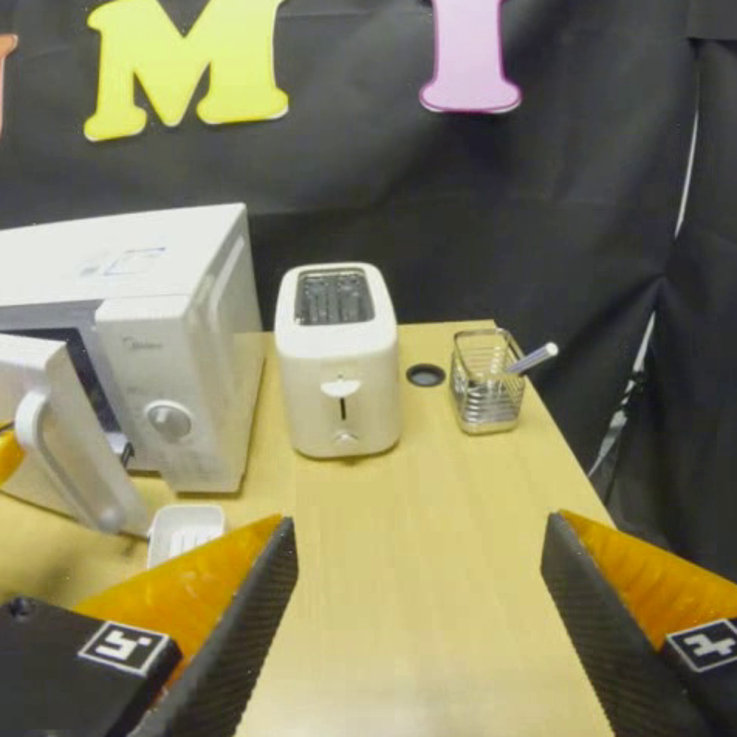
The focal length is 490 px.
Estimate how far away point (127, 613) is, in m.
0.08
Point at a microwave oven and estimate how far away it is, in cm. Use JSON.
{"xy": [133, 290], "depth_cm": 37.1}
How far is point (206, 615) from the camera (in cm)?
8.4
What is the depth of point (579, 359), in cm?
105.2
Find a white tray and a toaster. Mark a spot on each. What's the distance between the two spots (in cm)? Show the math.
White tray: pixel (185, 528), depth ~ 40.6 cm
Toaster: pixel (339, 361), depth ~ 46.7 cm
Difference across the image ~ 23.4 cm
Depth difference = 46.7 - 40.6 = 6.1 cm
Total distance = sqrt(difference across the image**2 + depth difference**2) = sqrt(23.4**2 + 6.1**2) = 24.2 cm
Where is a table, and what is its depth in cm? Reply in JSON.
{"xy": [409, 599], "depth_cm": 37.0}
